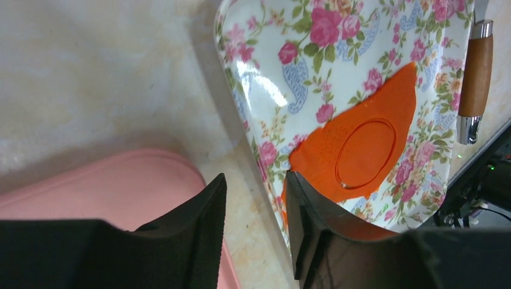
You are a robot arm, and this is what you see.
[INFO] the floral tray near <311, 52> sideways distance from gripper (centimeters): 3.3 right
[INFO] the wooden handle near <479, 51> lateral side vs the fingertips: right
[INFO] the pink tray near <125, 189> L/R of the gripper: left
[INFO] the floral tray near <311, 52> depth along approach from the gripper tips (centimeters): 7.0
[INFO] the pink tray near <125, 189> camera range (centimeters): 14.1
